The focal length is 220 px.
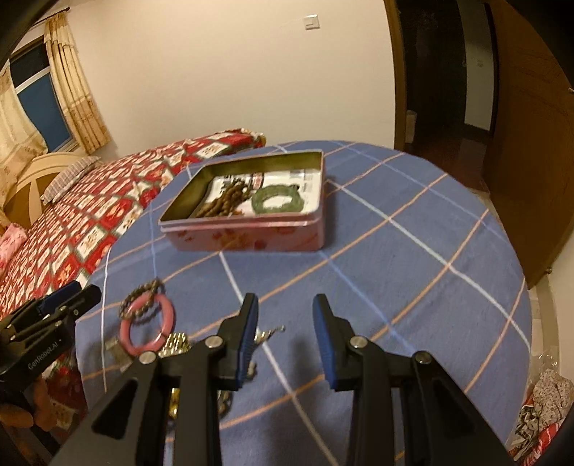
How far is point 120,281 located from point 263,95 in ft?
4.801

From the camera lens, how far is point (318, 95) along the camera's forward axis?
118.8 cm

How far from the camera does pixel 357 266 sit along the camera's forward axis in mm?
202

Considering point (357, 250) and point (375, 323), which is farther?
point (357, 250)

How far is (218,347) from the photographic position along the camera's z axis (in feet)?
0.228

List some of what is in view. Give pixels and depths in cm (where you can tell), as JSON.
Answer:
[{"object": "red patterned cover", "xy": [70, 222]}, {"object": "floor", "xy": [542, 311]}, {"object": "green bangle", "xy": [278, 200]}, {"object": "pink bangle", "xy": [148, 325]}, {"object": "brown bead bracelet", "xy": [141, 298]}, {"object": "open pink tin", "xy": [251, 240], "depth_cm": 23.0}]

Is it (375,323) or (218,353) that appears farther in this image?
(375,323)

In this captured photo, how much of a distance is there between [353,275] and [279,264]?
7.5cm

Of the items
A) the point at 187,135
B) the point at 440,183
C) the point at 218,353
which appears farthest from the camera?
the point at 187,135

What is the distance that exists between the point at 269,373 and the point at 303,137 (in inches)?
59.87

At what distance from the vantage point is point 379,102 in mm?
1081

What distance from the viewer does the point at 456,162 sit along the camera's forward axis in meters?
1.502

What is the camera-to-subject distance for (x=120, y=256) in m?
0.272

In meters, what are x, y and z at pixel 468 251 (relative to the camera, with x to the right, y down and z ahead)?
(0.192, 0.016, 0.176)

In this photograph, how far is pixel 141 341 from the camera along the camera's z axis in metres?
0.174

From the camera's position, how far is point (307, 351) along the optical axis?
0.152 meters

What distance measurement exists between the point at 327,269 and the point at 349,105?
1313mm

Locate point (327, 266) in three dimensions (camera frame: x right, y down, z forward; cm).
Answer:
(3.9, 3.2, 21.0)
